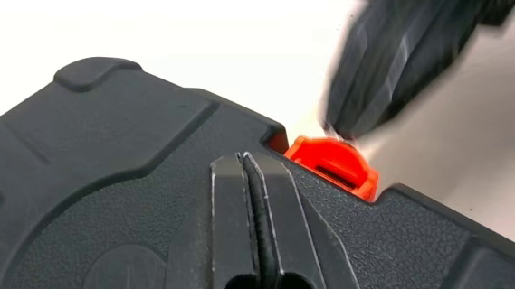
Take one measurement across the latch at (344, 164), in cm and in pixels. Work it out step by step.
Physical size ≈ 3.3 cm
Edge pixels: (296, 138), (377, 183)
Size in pixels = √((377 - 296)² + (183 - 138)²) = 93 px
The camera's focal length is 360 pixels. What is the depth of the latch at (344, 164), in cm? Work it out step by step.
Depth = focal length × physical size / size in pixels = 360 × 3.3 / 93 = 12.8 cm
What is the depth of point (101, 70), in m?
0.177
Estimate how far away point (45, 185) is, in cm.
12.8
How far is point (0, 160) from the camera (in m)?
0.144
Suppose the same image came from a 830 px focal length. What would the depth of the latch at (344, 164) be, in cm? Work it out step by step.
Depth = focal length × physical size / size in pixels = 830 × 3.3 / 93 = 29.5 cm
